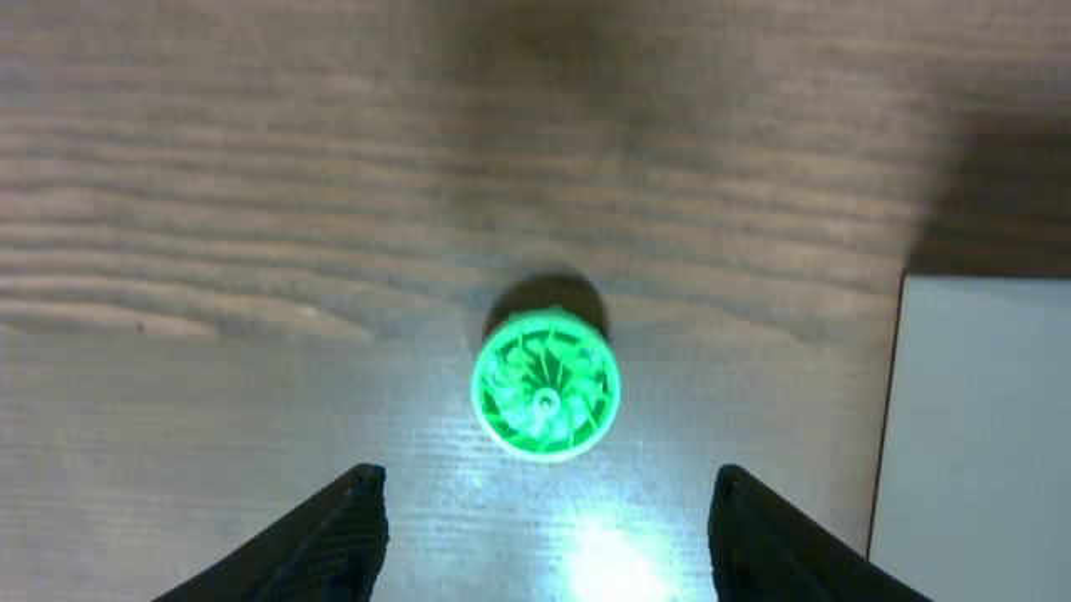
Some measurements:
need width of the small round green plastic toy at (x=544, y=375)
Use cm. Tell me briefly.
I'd put it at 5.0 centimeters.

